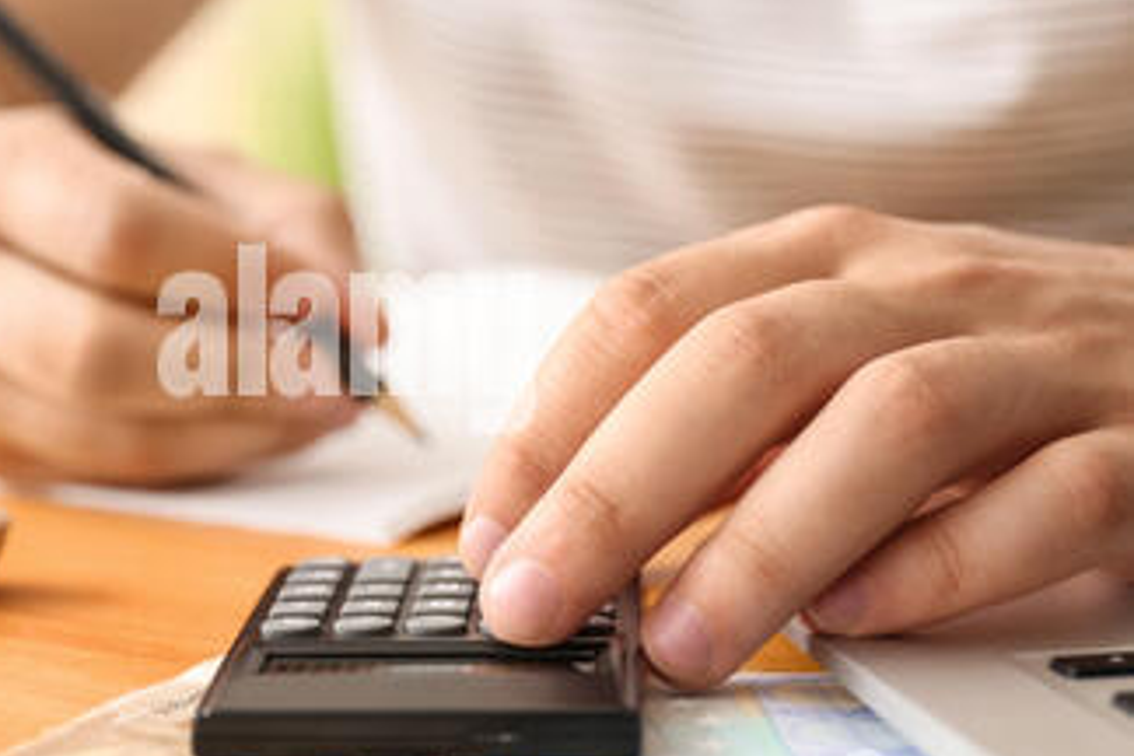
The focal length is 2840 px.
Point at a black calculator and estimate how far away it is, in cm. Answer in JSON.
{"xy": [414, 673], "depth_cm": 46.8}
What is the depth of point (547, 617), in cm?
47.4
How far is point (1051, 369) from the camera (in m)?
0.51
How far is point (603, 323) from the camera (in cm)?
51.6
